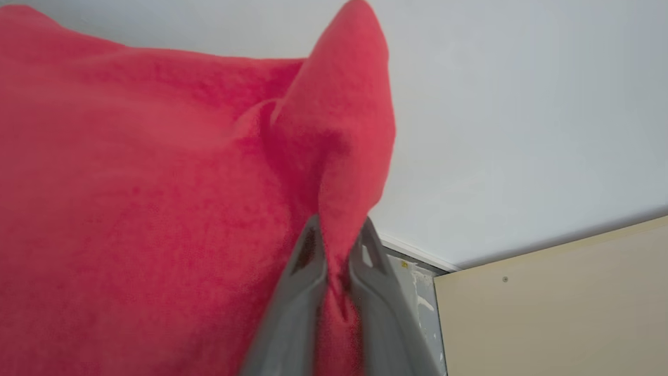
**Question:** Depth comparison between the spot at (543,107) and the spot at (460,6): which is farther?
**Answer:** spot at (543,107)

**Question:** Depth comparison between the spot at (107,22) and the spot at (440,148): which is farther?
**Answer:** spot at (440,148)

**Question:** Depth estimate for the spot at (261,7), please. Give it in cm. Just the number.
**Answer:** 35.8

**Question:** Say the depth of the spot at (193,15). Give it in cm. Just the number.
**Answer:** 36.5

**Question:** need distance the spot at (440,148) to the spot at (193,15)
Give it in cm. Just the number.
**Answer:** 34.4

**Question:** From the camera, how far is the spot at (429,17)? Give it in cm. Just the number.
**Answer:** 35.9

